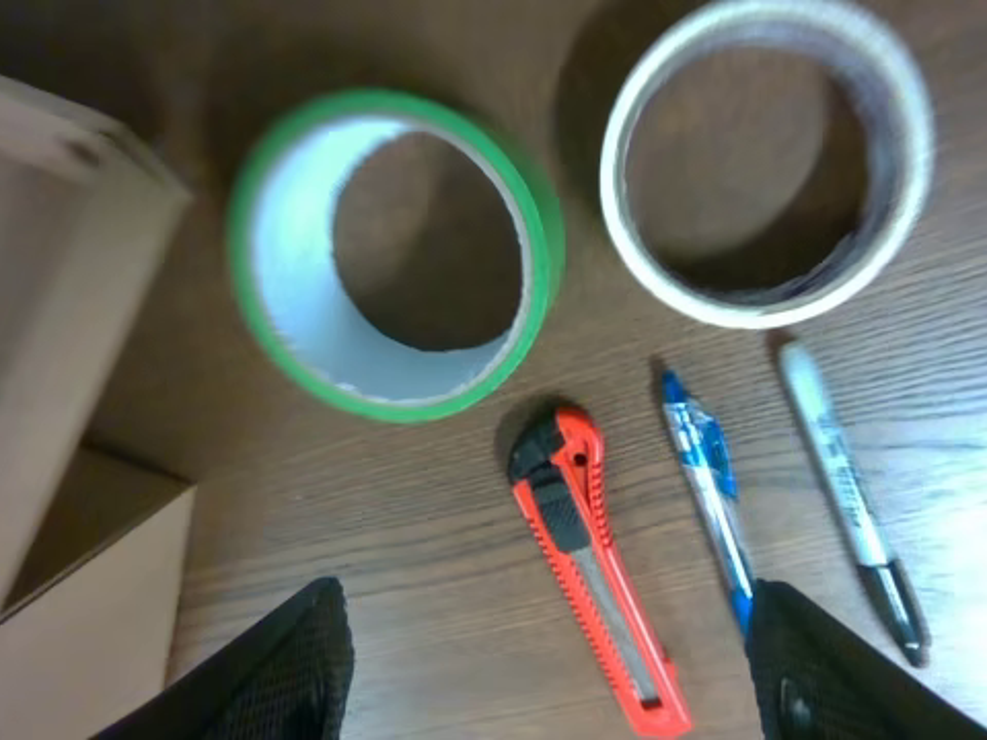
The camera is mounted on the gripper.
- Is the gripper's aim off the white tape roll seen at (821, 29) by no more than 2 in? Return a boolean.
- false
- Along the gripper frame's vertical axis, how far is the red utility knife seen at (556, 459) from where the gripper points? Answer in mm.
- down: 57 mm
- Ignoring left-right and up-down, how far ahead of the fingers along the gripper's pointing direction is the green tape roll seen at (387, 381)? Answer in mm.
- roughly 113 mm
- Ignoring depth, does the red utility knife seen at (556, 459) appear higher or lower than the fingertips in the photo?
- higher
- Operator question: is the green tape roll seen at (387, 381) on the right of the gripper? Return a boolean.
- false
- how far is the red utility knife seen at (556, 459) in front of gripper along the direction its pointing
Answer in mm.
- roughly 131 mm
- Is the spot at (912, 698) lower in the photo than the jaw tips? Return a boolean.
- true
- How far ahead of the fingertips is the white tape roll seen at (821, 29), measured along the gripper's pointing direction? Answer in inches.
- roughly 5.2 in
